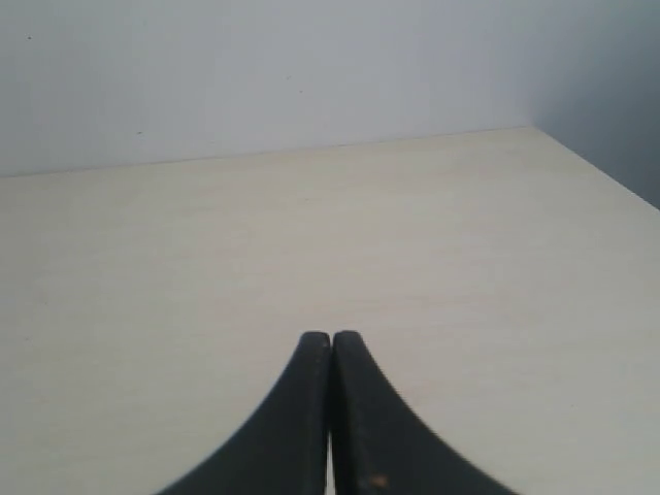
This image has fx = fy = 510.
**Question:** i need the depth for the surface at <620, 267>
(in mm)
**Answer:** Roughly 457 mm from the viewpoint.

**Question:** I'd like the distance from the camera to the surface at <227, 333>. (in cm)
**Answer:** About 39.4 cm from the camera.

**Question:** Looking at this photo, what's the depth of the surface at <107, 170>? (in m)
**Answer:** That's 0.659 m.

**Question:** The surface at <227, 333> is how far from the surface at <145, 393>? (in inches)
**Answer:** It comes to 2.9 in.

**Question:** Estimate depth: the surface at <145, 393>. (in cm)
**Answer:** Looks like 34.6 cm.

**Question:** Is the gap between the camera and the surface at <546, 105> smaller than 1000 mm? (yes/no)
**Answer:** Yes.

